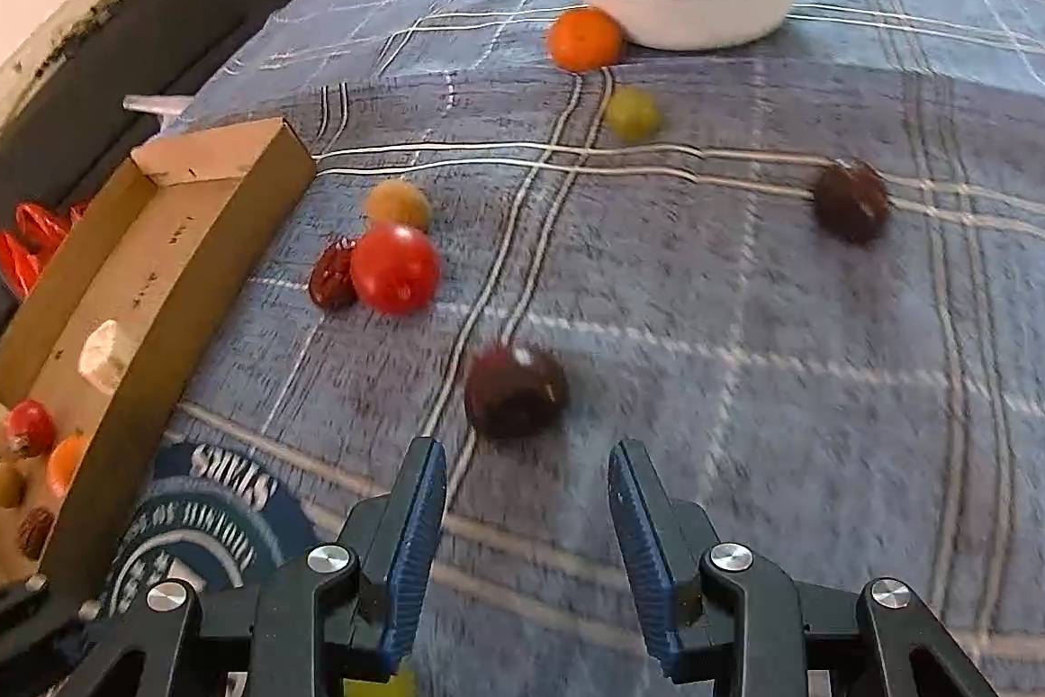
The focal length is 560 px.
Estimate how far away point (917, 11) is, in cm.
22.1
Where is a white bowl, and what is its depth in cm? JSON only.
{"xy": [743, 5], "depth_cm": 20.4}
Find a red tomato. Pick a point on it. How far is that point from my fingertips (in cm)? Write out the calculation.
Where the fingertips would meet: pixel (525, 463), depth ≈ 12.9 cm
Red tomato: pixel (393, 262), depth ≈ 18.6 cm
Forward = object depth - fingertip depth = 18.6 - 12.9 = 5.7 cm
Right of the fingertips ≈ -4.4 cm
Down from the fingertips ≈ -5.3 cm
Distance = sqrt(forward^2 + right^2 + down^2) = sqrt(5.7^2 + (-4.4)^2 + (-5.3)^2) = 8.9 cm
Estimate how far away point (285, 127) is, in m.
0.253
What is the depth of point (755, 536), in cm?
12.2
